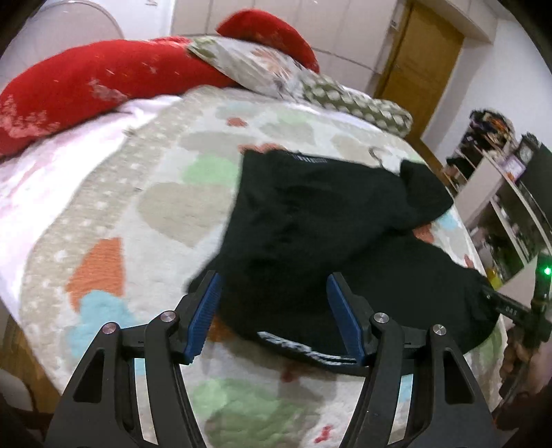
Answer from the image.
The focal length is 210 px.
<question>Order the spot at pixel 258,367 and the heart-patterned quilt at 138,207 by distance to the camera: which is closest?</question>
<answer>The spot at pixel 258,367.</answer>
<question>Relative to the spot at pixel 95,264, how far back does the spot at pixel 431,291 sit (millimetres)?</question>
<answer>58 millimetres.</answer>
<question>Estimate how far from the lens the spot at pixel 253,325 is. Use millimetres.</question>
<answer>154 millimetres.</answer>
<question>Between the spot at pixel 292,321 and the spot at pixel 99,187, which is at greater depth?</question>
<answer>The spot at pixel 99,187.</answer>
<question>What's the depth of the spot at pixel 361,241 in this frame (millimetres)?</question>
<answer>239 millimetres.</answer>
